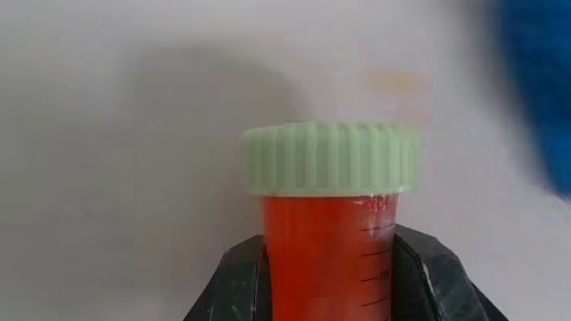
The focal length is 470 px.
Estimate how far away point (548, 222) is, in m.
0.135
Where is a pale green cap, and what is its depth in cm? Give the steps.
Location: (304, 157)
Opposite edges: (331, 123), (331, 195)
Span in pixels = 195 - 123 = 72 px
Physical span ~ 1.2 cm
Depth = focal length * physical span / span in pixels = 470 * 1.2 / 72 = 7.8 cm
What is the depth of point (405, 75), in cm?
11.4
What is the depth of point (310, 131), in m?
0.081
